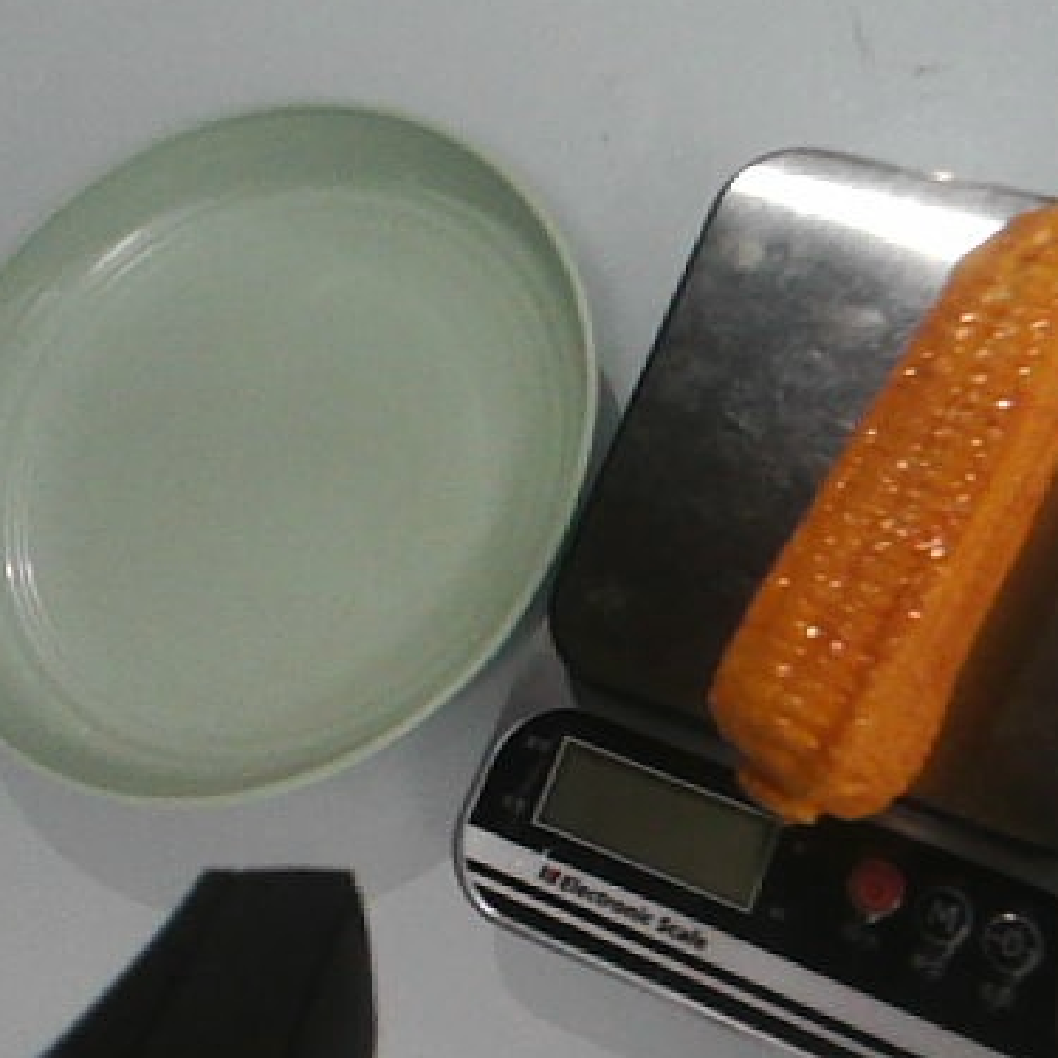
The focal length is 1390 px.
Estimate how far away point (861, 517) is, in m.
0.263
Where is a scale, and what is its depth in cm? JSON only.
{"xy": [884, 946], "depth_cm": 29.0}
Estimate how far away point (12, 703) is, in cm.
36.0
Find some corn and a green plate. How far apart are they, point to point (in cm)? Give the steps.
Corn: at (842, 664), depth ~ 25.3 cm
Green plate: at (258, 424), depth ~ 38.5 cm
Offset in the image plane ~ 15.8 cm
Depth offset = 38.5 - 25.3 = 13.2 cm
Straight-line distance = sqrt(offset in the image plane**2 + depth offset**2) = sqrt(15.8**2 + 13.2**2) = 20.6 cm
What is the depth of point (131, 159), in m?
0.397
